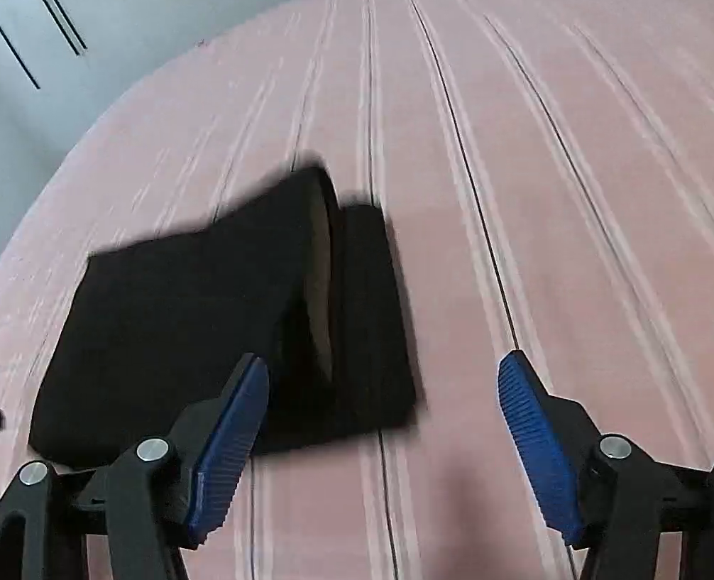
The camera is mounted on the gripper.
What's the camera depth reading for the spot at pixel 466,302? Roughly is fine.
=> 24 centimetres.
From the camera, how far is the spot at pixel 385,148? Roughly is fine.
=> 37 centimetres.
How far off is the spot at pixel 659,373 from the spot at pixel 612,242? Roughly is fine.
=> 9 centimetres.
The spot at pixel 710,431 nearer to the lens than the spot at pixel 659,373? Yes or no?
=> Yes.
between the spot at pixel 600,414 and the spot at pixel 612,242 which is further from camera
=> The spot at pixel 612,242.
What's the z-distance of the spot at pixel 72,253 from the camera? Roughly is fine.
=> 53 centimetres.
